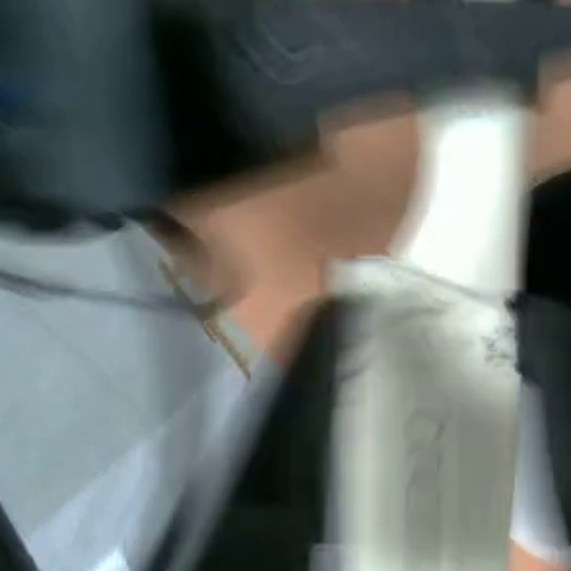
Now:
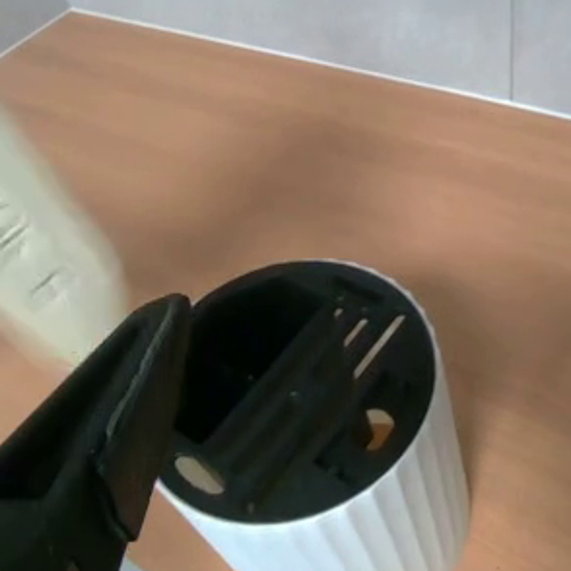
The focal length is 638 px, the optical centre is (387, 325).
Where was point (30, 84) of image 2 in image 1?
out of view
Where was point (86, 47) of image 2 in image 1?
out of view
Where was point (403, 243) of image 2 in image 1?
out of view
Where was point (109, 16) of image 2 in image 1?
out of view
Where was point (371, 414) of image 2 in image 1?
out of view
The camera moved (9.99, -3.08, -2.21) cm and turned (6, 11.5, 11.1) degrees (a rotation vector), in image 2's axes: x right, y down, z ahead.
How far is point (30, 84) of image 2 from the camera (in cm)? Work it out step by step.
Same point in image 1: out of view, so can't triangulate
Depth by eye ≈ 95.9 cm
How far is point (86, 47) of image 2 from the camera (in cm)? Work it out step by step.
Same point in image 1: out of view, so can't triangulate
Depth by eye ≈ 96.9 cm
